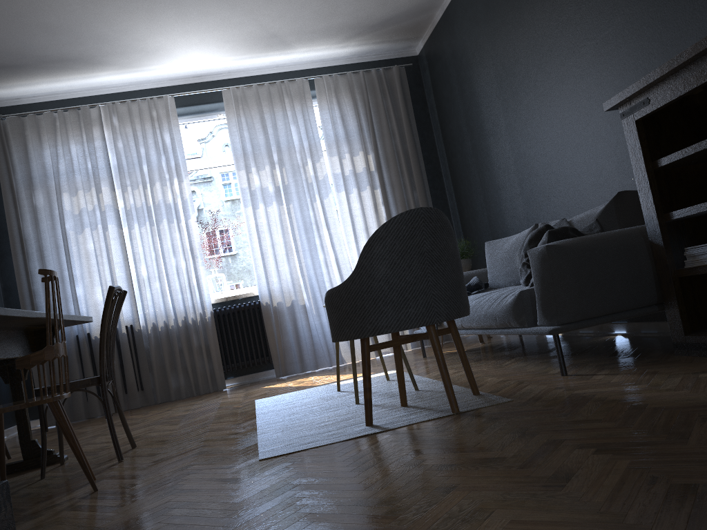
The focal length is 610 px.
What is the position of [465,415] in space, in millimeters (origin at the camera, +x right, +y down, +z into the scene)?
(420, 528, 2292)

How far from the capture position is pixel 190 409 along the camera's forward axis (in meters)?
4.45

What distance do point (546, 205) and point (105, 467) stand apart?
129 inches

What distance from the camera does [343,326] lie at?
2.45 metres

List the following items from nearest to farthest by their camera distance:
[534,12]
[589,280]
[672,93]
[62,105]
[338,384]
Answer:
[672,93], [589,280], [338,384], [534,12], [62,105]

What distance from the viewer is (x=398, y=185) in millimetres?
5964

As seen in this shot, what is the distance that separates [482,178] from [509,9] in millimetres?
1434

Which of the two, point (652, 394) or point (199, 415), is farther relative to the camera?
point (199, 415)

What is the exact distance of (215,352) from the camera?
5.54 metres

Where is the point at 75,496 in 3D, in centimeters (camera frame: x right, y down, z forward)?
(-102, 81, 224)

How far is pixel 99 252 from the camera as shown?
5.50 meters

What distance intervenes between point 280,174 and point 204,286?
1266 mm

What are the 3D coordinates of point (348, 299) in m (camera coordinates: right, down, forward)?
(-0.02, 0.10, 2.43)

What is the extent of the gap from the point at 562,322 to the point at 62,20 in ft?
13.6

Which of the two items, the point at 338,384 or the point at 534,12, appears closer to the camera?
the point at 338,384

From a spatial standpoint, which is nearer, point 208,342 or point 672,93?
point 672,93

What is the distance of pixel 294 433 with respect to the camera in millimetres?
2629

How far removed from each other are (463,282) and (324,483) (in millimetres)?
1134

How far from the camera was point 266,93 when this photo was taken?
231 inches

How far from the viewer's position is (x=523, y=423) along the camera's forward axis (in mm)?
1990

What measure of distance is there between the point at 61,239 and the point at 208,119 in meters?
1.82

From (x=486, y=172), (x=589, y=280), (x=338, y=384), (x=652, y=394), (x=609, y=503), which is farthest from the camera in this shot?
(x=486, y=172)

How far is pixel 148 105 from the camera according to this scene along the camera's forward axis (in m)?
5.64
